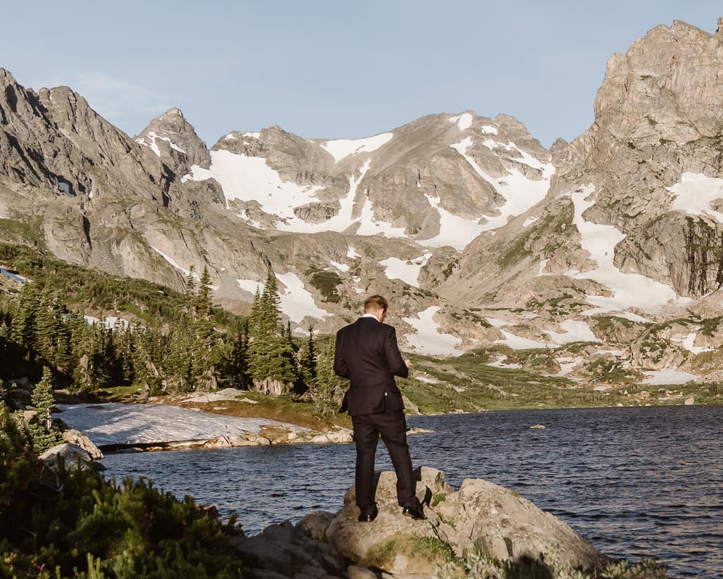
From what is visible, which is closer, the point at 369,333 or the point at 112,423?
the point at 369,333

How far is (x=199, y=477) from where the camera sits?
4663 cm

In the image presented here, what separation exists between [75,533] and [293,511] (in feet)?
73.8

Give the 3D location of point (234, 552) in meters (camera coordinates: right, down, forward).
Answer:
(-2.16, 4.49, 10.91)

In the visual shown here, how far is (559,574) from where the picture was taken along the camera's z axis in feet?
29.2

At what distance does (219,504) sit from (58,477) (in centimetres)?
2477

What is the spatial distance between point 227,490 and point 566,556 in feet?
98.2

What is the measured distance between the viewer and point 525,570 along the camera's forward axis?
9414 millimetres

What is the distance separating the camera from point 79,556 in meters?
9.50

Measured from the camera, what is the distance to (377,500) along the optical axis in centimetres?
1545

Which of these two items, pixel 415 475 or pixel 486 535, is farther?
pixel 415 475

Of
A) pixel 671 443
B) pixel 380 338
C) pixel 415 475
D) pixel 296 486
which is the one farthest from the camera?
pixel 671 443

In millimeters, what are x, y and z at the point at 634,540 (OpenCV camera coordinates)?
(11251, 10354, 26197)

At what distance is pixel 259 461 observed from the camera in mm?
57576

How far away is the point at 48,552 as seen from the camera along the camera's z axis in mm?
9056

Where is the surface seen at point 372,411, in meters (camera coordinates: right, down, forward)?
(0.22, 2.46, 12.78)

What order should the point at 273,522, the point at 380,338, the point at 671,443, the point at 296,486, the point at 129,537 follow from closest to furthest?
1. the point at 129,537
2. the point at 380,338
3. the point at 273,522
4. the point at 296,486
5. the point at 671,443

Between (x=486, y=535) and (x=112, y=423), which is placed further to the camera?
(x=112, y=423)

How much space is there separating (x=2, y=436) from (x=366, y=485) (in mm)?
7250

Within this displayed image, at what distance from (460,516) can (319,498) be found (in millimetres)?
21233

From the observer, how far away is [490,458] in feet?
211

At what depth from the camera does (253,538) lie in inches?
518

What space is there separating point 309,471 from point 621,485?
2214cm
